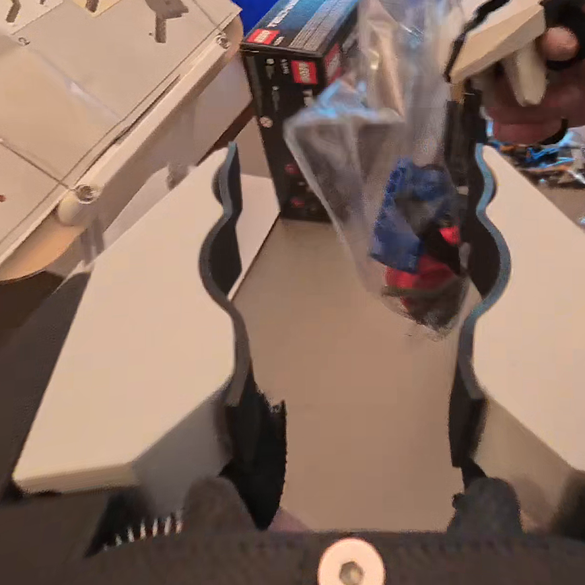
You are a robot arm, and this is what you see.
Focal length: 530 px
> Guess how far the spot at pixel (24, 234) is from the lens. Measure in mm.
335 millimetres
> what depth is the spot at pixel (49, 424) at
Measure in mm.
74 millimetres
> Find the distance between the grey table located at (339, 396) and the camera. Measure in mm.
432 millimetres
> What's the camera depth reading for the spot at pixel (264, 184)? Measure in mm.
581 millimetres
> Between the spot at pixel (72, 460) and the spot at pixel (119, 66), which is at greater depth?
The spot at pixel (119, 66)
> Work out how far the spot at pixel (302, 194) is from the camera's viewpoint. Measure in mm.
513 millimetres
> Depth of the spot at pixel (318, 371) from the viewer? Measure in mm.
448 millimetres
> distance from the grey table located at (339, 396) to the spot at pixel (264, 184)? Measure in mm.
258 millimetres
